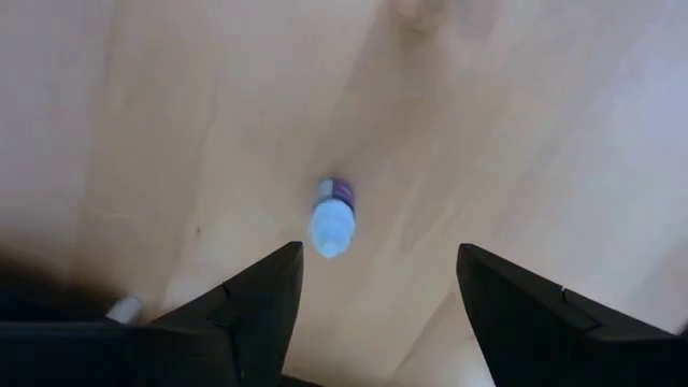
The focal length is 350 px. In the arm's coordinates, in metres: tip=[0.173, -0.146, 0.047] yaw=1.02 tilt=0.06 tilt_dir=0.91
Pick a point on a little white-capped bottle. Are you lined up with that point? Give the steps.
Little white-capped bottle: at (332, 219)
Spot straight below the gripper: (362, 193)
Error right in the picture ≈ -0.015 m
Error up in the picture ≈ 0.001 m
Picture right, in the arm's axes = (cos(yaw), sin(yaw)) = (cos(1.02), sin(1.02)) = (0.523, 0.852)
Picture up, in the arm's axes = (-sin(yaw), cos(yaw)) = (-0.852, 0.523)
Move = error right * picture right + error up * picture up = -0.015 * (0.523, 0.852) + 0.001 * (-0.852, 0.523) = (-0.009, -0.012) m
Goal = tip + move = (0.173, -0.146) + (-0.009, -0.012) = (0.164, -0.158) m
Length of the move = sqrt((-0.009)^2 + (-0.012)^2) = 0.015 m
Lined up (within 0.02 m)? 0.015 < 0.02, so yes
